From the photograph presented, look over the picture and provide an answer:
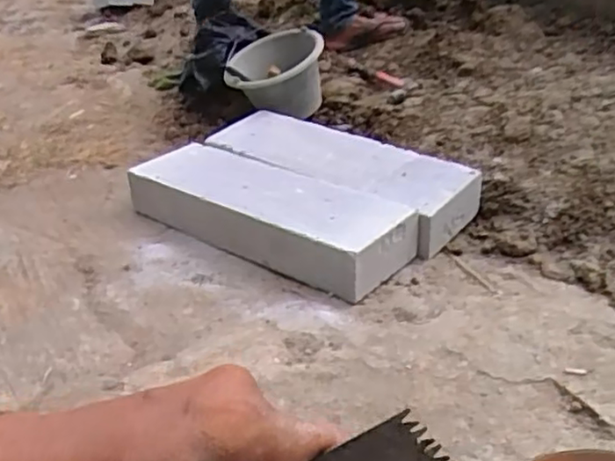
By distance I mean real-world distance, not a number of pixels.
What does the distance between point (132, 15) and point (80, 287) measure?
1.640m

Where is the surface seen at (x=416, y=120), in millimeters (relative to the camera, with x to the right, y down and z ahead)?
(256, -258, 1513)

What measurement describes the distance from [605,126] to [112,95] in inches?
52.43

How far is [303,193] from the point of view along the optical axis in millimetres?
1228

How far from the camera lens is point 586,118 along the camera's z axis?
1340 millimetres

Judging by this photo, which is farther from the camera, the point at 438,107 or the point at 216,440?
the point at 438,107

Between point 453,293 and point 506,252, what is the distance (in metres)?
0.160

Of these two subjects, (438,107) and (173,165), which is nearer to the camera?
(173,165)

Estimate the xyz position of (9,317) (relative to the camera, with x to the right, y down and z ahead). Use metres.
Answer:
(-0.473, 0.137, 1.028)

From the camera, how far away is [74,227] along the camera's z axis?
1.307m

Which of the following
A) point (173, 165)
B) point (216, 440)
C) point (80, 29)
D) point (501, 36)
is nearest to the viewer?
point (216, 440)

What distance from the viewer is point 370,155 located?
52.66 inches

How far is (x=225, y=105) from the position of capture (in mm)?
1667

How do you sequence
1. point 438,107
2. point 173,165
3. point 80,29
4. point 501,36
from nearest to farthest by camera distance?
point 173,165
point 438,107
point 501,36
point 80,29

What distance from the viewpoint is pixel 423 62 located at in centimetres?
173.1

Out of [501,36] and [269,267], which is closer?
[269,267]

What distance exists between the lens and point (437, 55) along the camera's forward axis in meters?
1.708

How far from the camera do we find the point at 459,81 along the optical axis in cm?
160.6

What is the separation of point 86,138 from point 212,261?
67.9 cm

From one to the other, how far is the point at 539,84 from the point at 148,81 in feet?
3.735

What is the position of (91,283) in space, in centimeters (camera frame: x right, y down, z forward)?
(-38.0, 9.4, 114.2)

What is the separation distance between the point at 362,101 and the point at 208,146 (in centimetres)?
41.5

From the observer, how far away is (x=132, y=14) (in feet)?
8.096
